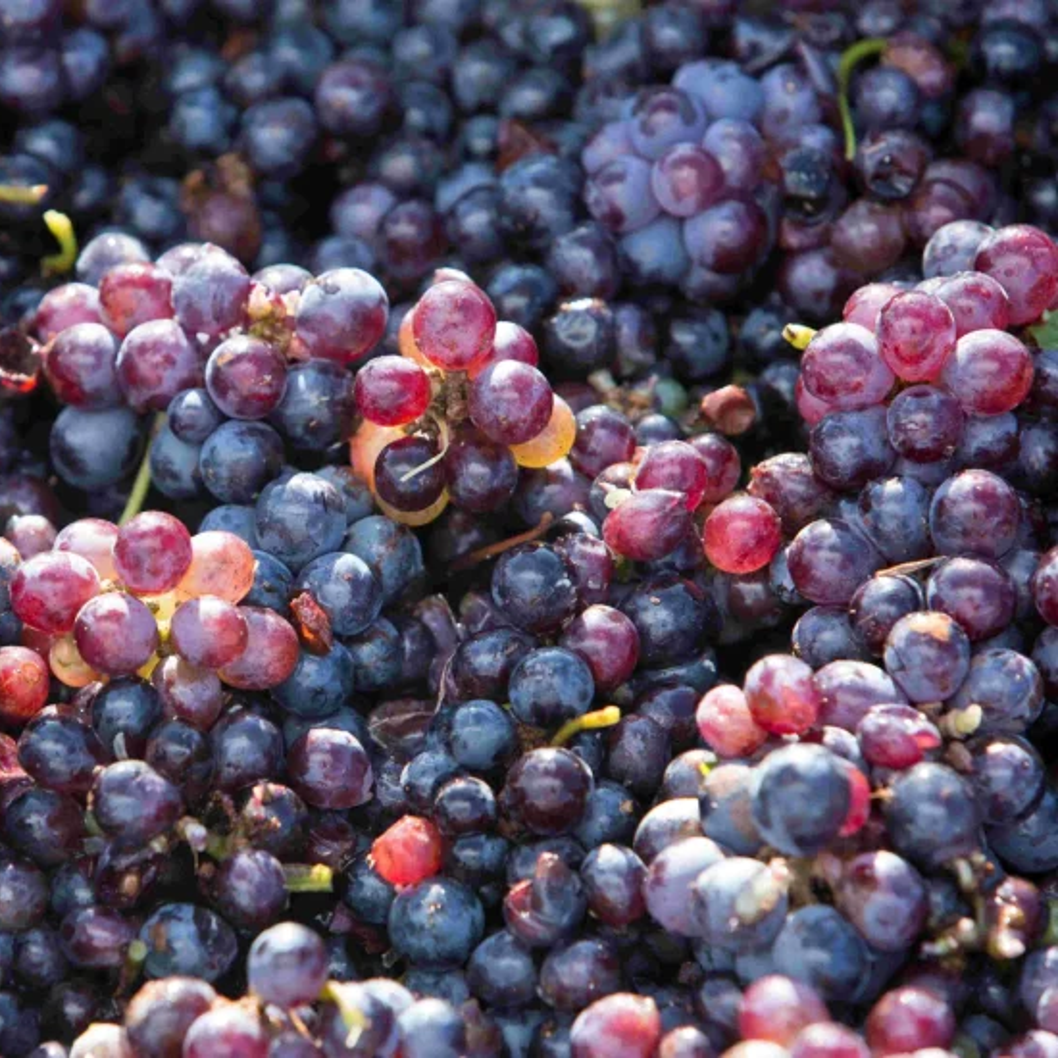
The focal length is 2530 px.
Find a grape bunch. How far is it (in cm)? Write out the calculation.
Pixel: (201, 364)
Edges: (47, 376), (377, 341)
Apparent size = sqrt((377 - 47)**2 + (376 - 341)**2) = 332 px
True size ~ 5.8 cm
Distance = focal length * true size / apparent size = 2530 * 5.8 / 332 = 44.2 cm
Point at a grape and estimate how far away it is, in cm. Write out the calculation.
Pixel: (454, 326)
Edges: (453, 279), (456, 370)
Apparent size = sqrt((456 - 453)**2 + (370 - 279)**2) = 91 px
True size ~ 1.5 cm
Distance = focal length * true size / apparent size = 2530 * 1.5 / 91 = 41.7 cm
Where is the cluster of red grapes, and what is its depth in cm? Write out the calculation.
Pixel: (151, 612)
Edges: (12, 585), (297, 643)
Apparent size = sqrt((297 - 12)**2 + (643 - 585)**2) = 291 px
True size ~ 4.7 cm
Distance = focal length * true size / apparent size = 2530 * 4.7 / 291 = 40.9 cm
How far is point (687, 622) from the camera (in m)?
0.425
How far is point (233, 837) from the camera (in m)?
0.402
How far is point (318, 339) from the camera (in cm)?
43.7
